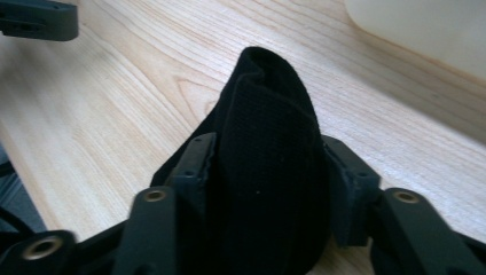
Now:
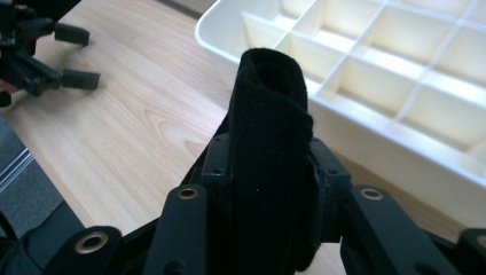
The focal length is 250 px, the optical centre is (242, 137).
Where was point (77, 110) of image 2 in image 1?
[67, 81]
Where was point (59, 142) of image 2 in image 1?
[43, 136]
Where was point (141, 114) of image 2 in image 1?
[170, 84]
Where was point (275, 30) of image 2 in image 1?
out of view
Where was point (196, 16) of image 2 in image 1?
out of view
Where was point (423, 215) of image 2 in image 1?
out of view
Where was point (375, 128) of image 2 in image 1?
out of view
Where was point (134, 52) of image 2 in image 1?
out of view
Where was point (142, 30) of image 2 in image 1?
out of view
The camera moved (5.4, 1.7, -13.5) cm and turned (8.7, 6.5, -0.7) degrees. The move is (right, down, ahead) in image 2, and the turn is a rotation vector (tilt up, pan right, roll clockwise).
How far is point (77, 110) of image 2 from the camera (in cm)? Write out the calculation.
Match in image 1: (67, 81)
Lens distortion: small
Corrected for the turn = (67, 81) rotated by (-8.7, -6.5, 0.7) degrees = (27, 114)
Disparity in x = 27 - 77 = -50 px
Pixels from centre = 27 - 242 = -215 px
Depth = (focal length * move right - pixels from centre * move ahead) / disparity = (250 * 5.4 - (-215) * (-13.5)) / (-50) = (1350 - 2902.5) / (-50) = -1552.5 / (-50) = 31.1 cm
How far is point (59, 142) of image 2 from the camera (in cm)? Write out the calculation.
Match in image 1: (43, 136)
Lens distortion: small
Corrected for the turn = (43, 136) rotated by (-8.7, -6.5, 0.7) degrees = (-11, 173)
Disparity in x = -11 - 59 = -70 px
Pixels from centre = -11 - 242 = -253 px
Depth = (focal length * move right - pixels from centre * move ahead) / disparity = (250 * 5.4 - (-253) * (-13.5)) / (-70) = (1350 - 3415.5) / (-70) = -2065.5 / (-70) = 29.5 cm
